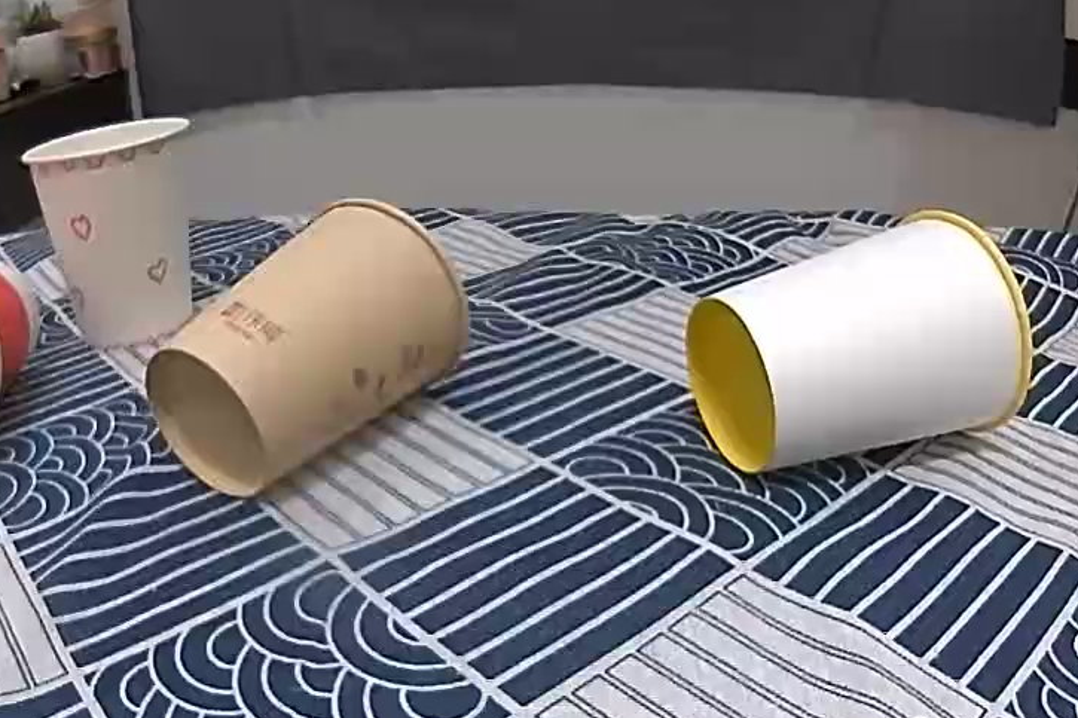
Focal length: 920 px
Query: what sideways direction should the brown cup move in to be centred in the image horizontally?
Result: Right
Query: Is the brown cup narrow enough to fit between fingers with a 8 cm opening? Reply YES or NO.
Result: YES
